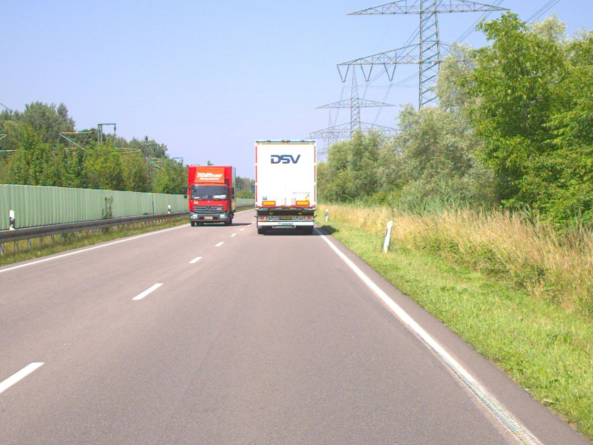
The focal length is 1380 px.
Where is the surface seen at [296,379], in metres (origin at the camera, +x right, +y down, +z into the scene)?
(0.00, 1.33, 11.75)

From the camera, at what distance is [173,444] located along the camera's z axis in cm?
883

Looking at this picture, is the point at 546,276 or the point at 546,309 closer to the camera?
the point at 546,309

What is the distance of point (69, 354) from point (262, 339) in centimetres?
257

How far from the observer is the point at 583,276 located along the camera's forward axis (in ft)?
62.8

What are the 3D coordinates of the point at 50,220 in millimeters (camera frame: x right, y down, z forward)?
(-7472, -60, 42020)

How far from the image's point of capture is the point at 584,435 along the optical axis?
29.7 feet

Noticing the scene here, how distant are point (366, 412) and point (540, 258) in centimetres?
1286

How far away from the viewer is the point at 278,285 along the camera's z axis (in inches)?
953

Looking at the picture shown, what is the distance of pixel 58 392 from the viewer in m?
11.0

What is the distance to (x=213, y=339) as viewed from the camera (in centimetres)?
1515

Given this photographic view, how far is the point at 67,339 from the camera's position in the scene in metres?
15.0

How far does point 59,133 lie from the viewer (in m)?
64.3

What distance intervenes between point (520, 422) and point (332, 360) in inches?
152

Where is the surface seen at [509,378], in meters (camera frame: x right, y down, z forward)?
(1.84, 1.34, 11.93)

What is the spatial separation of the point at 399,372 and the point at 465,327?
154 inches

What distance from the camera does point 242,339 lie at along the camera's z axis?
49.6 ft

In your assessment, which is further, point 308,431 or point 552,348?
point 552,348

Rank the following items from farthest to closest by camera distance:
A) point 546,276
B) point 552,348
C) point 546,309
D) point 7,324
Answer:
point 546,276, point 546,309, point 7,324, point 552,348

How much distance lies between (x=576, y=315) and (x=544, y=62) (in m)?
22.3

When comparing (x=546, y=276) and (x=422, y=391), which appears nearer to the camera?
(x=422, y=391)

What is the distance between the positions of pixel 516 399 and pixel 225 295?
11.6 meters

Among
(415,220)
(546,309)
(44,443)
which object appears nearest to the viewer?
(44,443)
